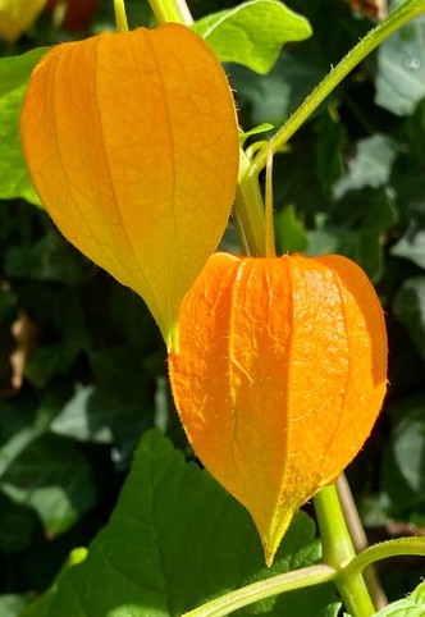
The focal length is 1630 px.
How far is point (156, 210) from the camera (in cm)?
26.5
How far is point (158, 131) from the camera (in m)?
0.261
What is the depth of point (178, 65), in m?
0.264
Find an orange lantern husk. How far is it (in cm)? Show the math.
Pixel: (136, 156)
Edges: (110, 33), (169, 346)
Apparent size = sqrt((169 - 110)^2 + (346 - 33)^2) = 319 px
Actual size ≈ 5.2 cm
Distance = focal length * actual size / apparent size = 1630 * 5.2 / 319 = 26.6 cm
